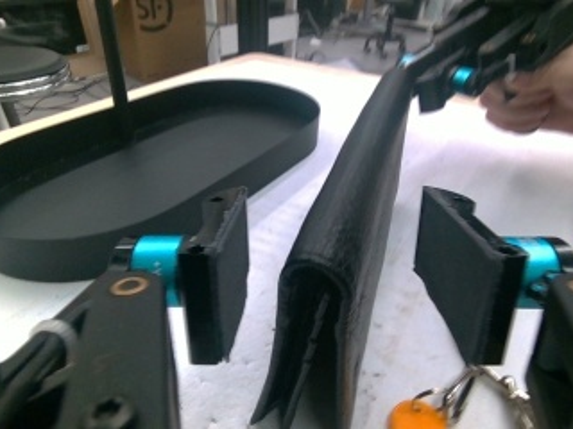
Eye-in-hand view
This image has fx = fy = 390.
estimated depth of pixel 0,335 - 7.3 inches.
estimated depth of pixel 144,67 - 91.0 inches.
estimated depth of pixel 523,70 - 9.0 inches.
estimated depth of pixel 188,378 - 6.7 inches.
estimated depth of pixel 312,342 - 3.3 inches.
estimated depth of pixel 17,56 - 39.5 inches.
